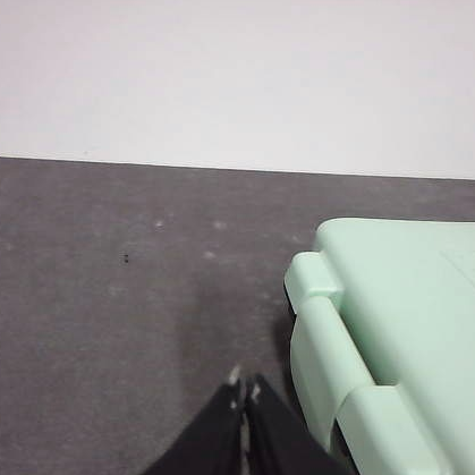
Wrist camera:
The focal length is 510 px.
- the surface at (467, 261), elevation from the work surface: 8.9 cm
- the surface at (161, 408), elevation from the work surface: 0.0 cm
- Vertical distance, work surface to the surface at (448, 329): 8.9 cm
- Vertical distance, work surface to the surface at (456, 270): 8.9 cm
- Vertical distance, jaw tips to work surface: 13.7 cm
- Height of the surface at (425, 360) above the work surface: 8.9 cm
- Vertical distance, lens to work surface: 22.1 cm
